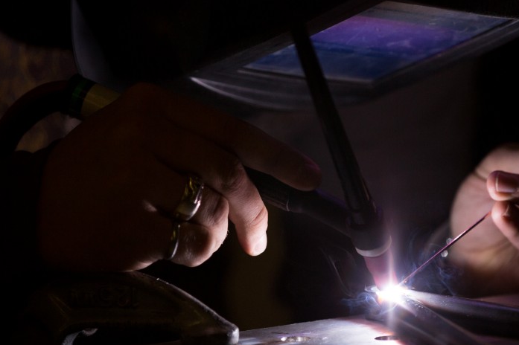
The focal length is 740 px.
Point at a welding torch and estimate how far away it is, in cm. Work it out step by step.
Pixel: (313, 201)
Endpoints: (76, 79), (391, 239)
Apparent size = √((391 - 76)² + (239 - 79)²) = 353 px
Real size ≈ 20.0 cm
Distance from the camera = focal length × real size / apparent size = 740 × 20.0 / 353 = 41.9 cm
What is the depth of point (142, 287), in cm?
39.6
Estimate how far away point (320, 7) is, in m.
0.413
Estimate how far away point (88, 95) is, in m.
0.439
